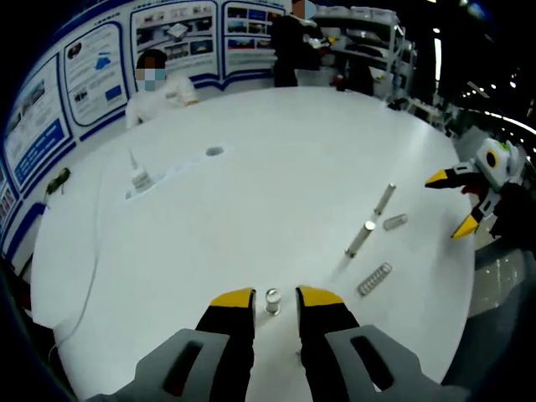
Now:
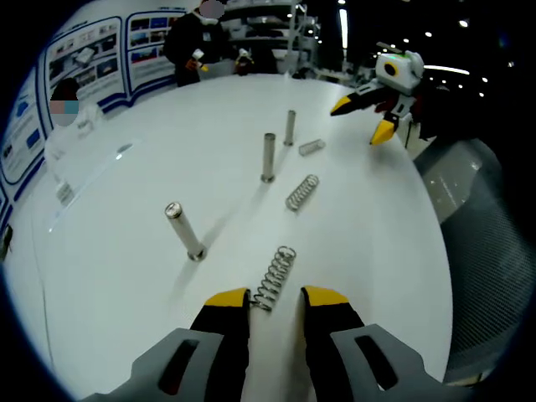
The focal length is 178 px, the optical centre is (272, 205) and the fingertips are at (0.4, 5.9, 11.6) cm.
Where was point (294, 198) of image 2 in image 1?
[366, 285]
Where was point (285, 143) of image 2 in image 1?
[375, 211]
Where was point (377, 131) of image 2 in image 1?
[461, 226]
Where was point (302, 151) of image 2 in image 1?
[387, 225]
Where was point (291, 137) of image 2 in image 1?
[382, 208]
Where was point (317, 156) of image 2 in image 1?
[398, 232]
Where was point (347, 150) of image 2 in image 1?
[424, 230]
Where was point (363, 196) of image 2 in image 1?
[420, 292]
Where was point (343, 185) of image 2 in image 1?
[409, 276]
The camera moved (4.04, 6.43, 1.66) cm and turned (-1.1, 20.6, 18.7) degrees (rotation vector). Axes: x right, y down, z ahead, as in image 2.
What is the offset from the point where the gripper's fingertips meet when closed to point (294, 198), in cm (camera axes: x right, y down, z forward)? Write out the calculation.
Match in image 1: (366, 285)
Lens distortion: too large to triangulate
Depth by eye: about 17.6 cm
Right of the camera = (x - centre x) * depth / focal length = (294 - 272) * 17.6 / 178 = 2.2 cm
Down from the camera = (y - centre y) * depth / focal length = (198 - 205) * 17.6 / 178 = -0.7 cm
Offset = (right, down, depth) - fingertips = (2.2, -0.7, 17.6) - (0.4, 5.9, 11.6) = (1.8, -6.6, 6.0) cm
Is that point where the fingertips would close? no
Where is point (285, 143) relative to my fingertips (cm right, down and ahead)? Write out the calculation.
Match in image 1: (375, 211)
Lens distortion: significant, but it mostly cancels in the depth
Without the rotation = (375, 211) rotated by (1.1, -20.6, -18.7) degrees = (299, 187)
Shift in y = 187 - 143 = 44 px
Pixels from centre = 187 - 205 = -18 px
Depth = (focal length * move down - pixels from centre * move ahead) / shift = (178 * 6.43 - (-18) * 1.66) / 44 = (1144.54 - (-29.88)) / 44 = 1174.42 / 44 = 26.7 cm
Right of the camera: about 2.1 cm
Down from the camera: about -9.7 cm
Offset = (right, down, depth) - fingertips = (2.1, -9.7, 26.7) - (0.4, 5.9, 11.6) = (1.7, -15.6, 15.1) cm
Is that point where the fingertips would close? no
